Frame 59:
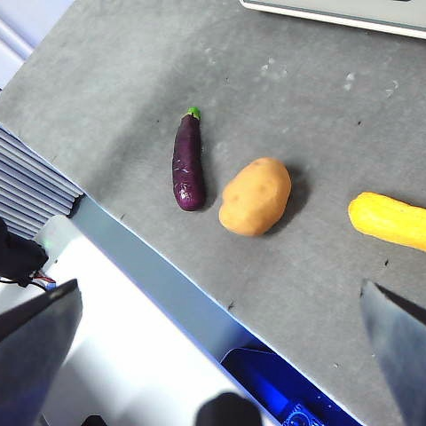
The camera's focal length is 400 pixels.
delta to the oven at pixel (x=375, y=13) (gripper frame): Right by 17 cm, up by 11 cm, forward by 37 cm
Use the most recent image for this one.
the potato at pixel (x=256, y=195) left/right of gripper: Right
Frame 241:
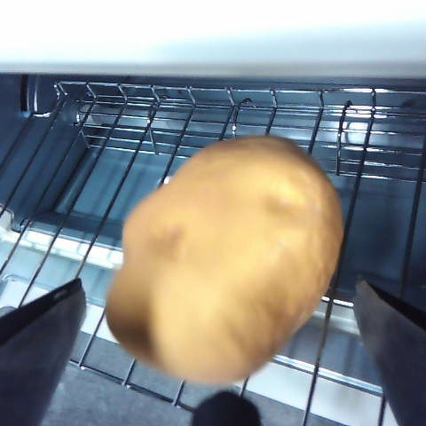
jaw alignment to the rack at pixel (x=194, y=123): Left by 2 cm, up by 3 cm
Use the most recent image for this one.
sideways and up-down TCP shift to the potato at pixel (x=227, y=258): Right by 0 cm, up by 3 cm
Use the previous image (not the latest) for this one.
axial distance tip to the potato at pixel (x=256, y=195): 27 cm
